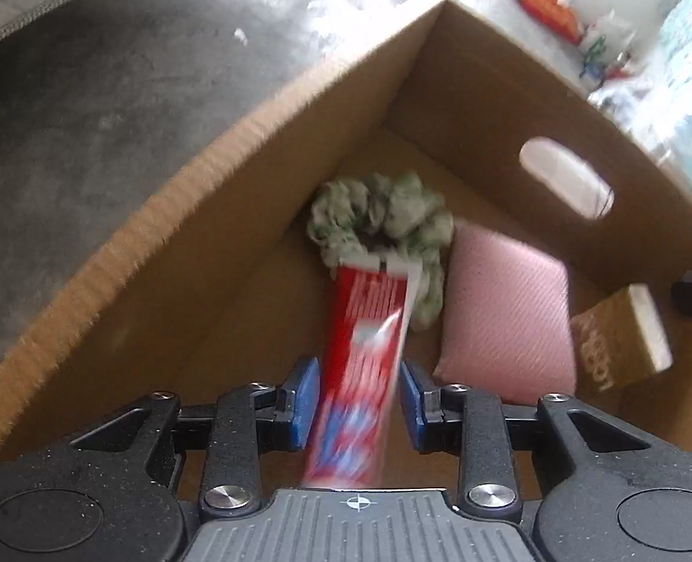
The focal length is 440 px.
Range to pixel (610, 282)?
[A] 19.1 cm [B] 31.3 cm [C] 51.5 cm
B
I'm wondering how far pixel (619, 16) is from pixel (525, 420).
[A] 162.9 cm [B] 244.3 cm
B
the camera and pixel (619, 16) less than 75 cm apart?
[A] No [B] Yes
A
